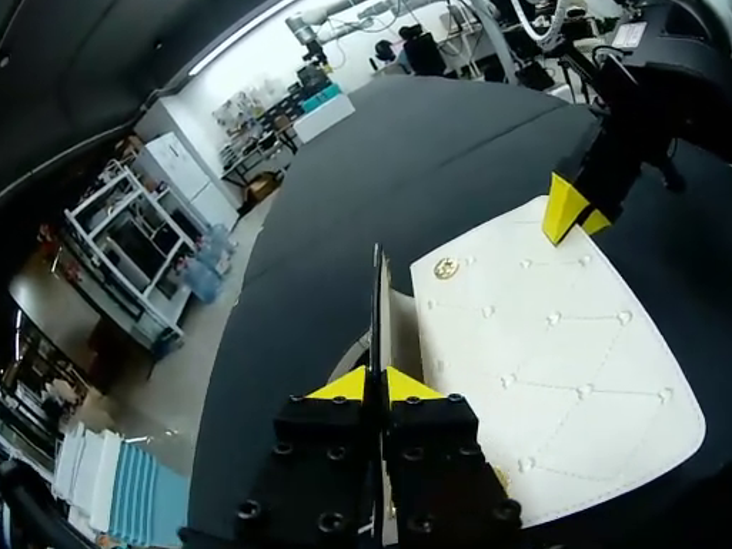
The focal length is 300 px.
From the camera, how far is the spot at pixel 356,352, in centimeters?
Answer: 26.2 cm.
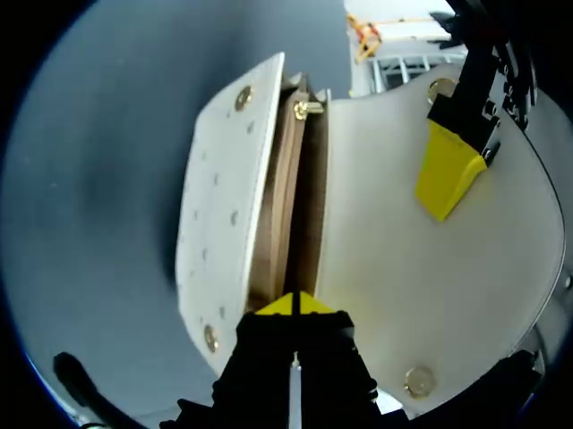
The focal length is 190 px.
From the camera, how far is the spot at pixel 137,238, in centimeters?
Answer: 13.3 cm.
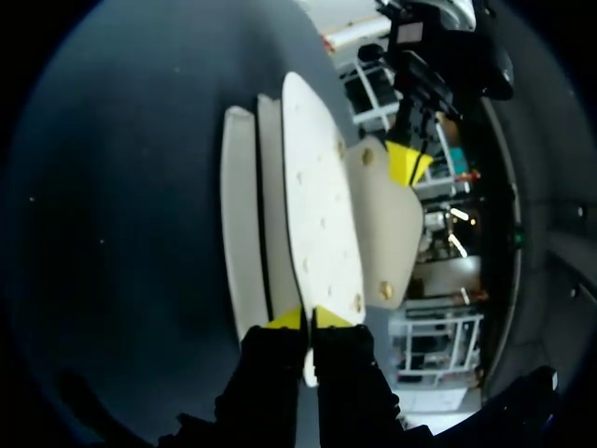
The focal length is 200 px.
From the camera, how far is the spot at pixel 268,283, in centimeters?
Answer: 13.8 cm.
